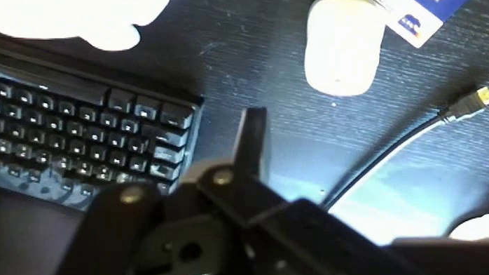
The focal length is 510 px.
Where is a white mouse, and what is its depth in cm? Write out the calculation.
Pixel: (348, 22)
Edge pixels: (308, 38), (379, 51)
Size in the image = sqrt((379 - 308)**2 + (51 - 38)**2) = 72 px
Physical size ~ 6.0 cm
Depth = focal length * physical size / size in the image = 510 * 6.0 / 72 = 42.5 cm
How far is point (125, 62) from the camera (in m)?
0.469
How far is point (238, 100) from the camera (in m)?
0.479
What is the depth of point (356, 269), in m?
0.081
